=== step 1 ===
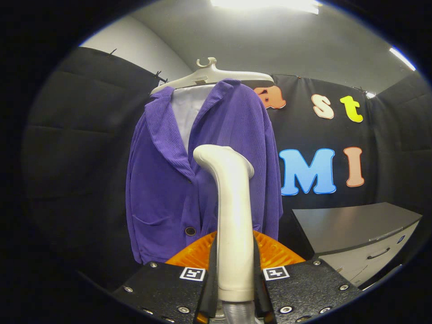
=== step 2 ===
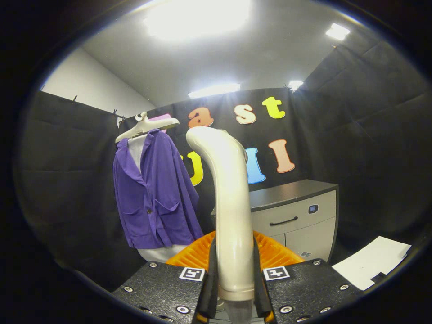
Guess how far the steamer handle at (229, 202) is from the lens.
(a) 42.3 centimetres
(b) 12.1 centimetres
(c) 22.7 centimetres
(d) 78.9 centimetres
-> b
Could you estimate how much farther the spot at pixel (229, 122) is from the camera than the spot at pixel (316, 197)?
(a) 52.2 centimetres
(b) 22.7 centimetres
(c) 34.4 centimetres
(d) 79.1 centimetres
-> d
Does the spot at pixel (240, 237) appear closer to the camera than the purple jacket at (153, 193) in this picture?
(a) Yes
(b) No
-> a
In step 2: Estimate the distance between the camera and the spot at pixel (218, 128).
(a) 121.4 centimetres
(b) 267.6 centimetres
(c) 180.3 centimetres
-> a
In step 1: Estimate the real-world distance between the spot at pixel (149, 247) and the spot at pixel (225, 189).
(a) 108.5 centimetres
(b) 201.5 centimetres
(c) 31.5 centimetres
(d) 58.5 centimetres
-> c
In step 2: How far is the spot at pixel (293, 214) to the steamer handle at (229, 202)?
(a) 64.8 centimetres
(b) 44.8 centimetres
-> b
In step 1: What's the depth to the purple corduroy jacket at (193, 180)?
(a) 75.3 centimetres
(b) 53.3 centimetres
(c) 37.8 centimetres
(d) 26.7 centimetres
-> d
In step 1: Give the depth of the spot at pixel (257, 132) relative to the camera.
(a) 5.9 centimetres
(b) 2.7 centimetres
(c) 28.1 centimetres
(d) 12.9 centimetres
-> c
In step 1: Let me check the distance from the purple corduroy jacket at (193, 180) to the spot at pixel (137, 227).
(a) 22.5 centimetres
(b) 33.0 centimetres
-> a
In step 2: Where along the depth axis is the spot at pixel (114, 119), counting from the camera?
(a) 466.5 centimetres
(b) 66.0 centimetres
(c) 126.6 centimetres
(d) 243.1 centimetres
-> c
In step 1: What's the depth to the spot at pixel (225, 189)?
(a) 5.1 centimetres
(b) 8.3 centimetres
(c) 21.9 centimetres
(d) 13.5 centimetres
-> d
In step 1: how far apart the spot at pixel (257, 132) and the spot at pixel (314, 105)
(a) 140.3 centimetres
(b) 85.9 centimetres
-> b
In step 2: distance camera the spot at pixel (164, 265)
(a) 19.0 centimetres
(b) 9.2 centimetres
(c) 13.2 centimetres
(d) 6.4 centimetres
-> d
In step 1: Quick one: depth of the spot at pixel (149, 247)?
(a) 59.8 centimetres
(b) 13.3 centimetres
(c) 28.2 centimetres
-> c
